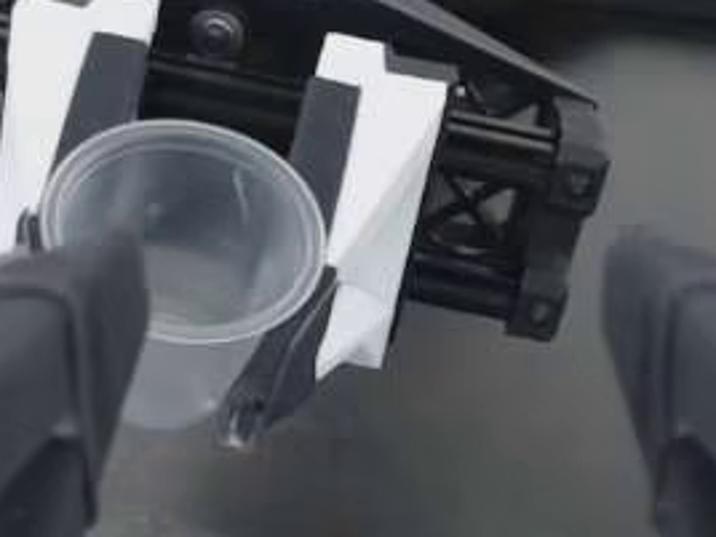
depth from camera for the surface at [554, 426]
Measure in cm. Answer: 50.4cm
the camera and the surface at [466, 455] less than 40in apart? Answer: yep
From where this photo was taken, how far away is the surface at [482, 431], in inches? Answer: 19.6in
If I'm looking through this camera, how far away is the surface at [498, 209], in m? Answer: 0.357m
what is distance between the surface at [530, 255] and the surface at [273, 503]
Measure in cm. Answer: 15.2cm
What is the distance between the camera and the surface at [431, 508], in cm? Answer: 47.0cm
